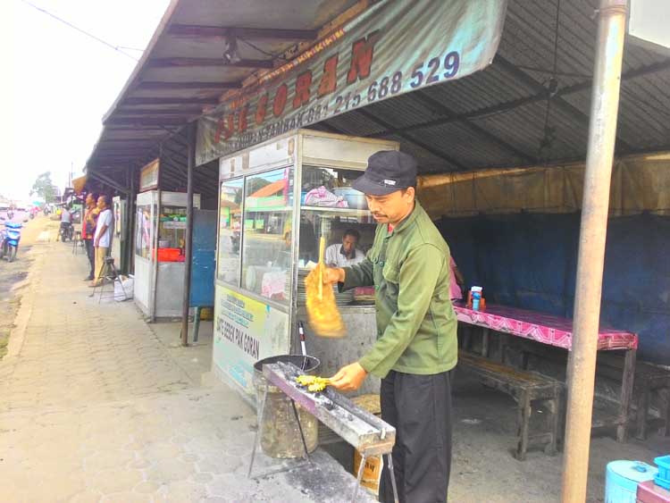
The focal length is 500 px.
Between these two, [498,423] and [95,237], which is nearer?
[498,423]

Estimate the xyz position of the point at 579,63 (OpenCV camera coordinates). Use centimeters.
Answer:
(173, -133, 355)

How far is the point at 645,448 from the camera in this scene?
4.20m

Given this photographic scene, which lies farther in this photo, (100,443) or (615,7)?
(100,443)

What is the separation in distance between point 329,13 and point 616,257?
3.45 metres

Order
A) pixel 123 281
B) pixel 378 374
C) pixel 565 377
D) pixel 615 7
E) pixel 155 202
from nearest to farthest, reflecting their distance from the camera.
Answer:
pixel 615 7, pixel 378 374, pixel 565 377, pixel 155 202, pixel 123 281

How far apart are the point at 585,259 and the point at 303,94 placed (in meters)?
2.72

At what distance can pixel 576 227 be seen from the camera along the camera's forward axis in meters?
5.20

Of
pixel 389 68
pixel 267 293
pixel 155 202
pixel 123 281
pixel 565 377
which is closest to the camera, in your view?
pixel 389 68

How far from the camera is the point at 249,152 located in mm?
4773

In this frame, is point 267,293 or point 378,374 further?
point 267,293

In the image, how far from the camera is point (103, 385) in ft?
17.8

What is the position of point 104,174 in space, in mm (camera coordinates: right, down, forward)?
(-6080, -2023, 13188)

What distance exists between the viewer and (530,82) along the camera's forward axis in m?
3.95

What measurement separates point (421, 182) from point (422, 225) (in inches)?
195

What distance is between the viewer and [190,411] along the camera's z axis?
4.55 metres

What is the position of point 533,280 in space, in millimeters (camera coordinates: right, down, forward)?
(2265, 326, 5707)

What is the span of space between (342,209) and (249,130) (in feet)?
5.71

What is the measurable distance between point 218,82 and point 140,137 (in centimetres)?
363

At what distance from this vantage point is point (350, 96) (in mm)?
3170

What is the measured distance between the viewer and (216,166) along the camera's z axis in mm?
8992

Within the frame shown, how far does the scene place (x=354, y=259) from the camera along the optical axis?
4109 mm

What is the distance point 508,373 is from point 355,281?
232cm
